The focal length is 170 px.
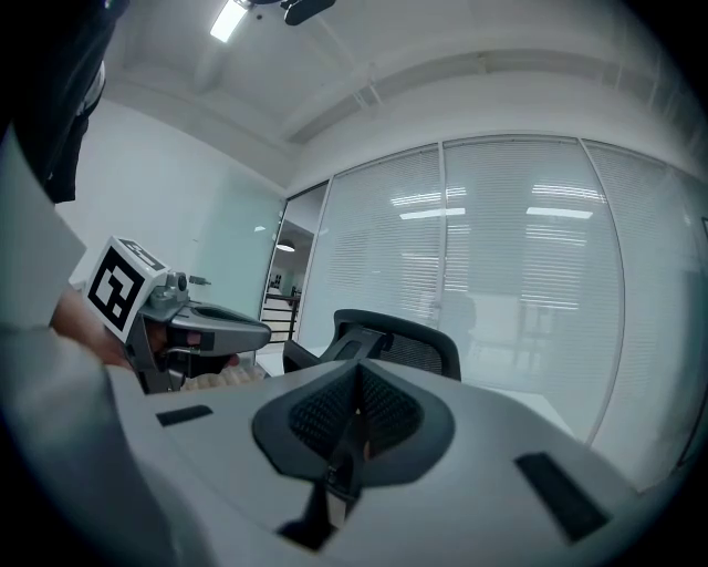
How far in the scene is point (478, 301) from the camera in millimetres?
731

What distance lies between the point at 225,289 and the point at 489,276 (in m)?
2.33

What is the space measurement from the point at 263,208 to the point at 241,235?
0.47 metres

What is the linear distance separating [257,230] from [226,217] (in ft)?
1.33

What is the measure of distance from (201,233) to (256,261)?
708 mm

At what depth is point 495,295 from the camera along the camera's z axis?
687 mm

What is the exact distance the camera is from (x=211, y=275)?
1489mm

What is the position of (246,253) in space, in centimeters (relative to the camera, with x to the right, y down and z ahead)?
(-130.8, -34.5, 178.1)

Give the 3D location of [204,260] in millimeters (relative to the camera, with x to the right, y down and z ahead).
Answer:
(-1615, -225, 1419)

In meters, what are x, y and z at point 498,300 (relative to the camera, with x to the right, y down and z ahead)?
(0.703, 0.093, 0.673)

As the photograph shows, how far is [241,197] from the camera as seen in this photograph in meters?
1.68

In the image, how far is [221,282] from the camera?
1.58 metres

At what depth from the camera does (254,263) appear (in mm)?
1869

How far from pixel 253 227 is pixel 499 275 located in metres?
2.37

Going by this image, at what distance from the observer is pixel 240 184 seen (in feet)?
5.39

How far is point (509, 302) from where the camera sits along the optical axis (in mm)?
637

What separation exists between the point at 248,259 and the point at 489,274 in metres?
2.27

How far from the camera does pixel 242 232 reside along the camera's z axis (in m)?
1.73
